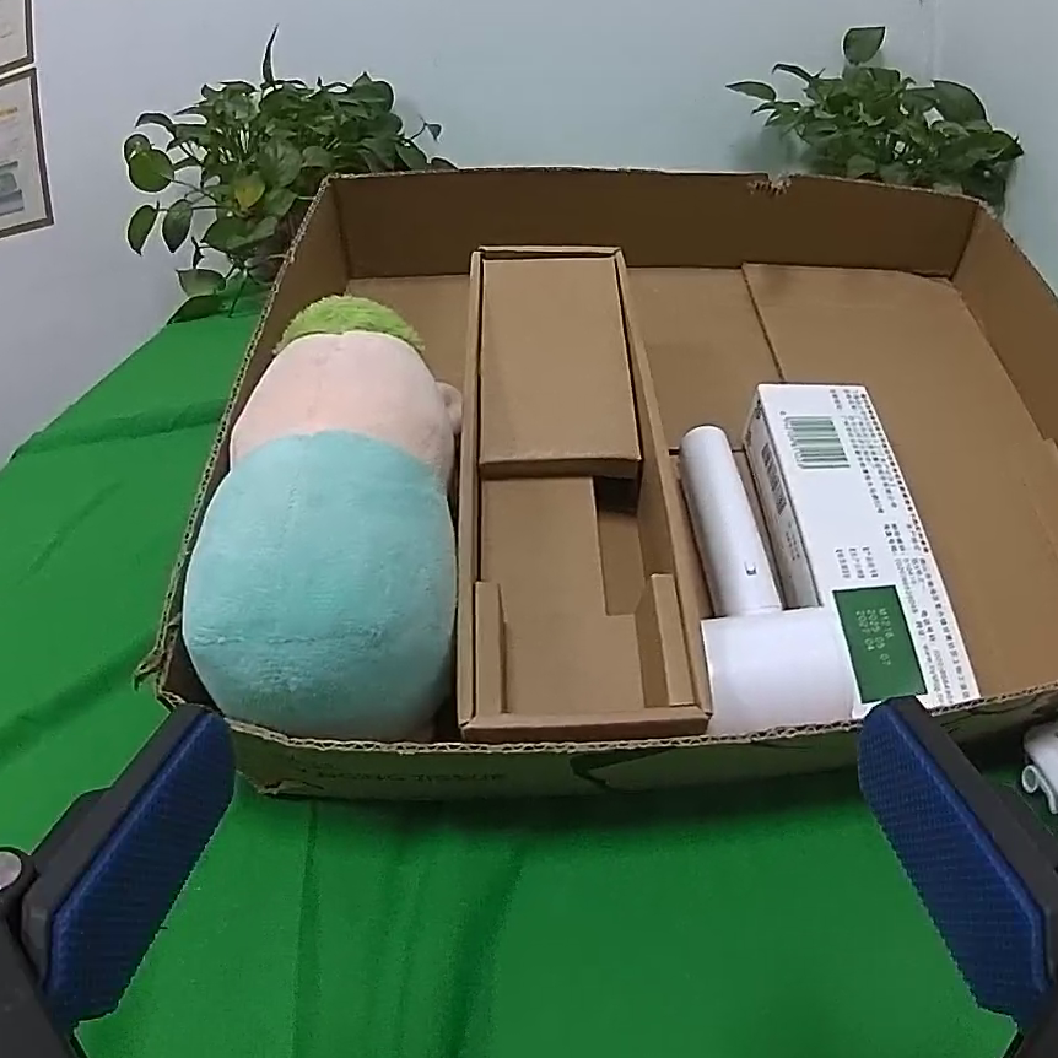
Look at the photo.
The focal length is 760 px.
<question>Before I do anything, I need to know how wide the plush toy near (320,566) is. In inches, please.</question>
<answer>Around 3.3in</answer>
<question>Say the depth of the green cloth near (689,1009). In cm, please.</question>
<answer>Around 19.7cm</answer>
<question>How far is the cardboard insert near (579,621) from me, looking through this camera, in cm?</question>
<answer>Around 28.5cm</answer>
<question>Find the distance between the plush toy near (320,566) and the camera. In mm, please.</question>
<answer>Around 213mm</answer>
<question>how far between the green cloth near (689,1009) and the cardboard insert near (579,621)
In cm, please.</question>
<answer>Around 14.9cm</answer>
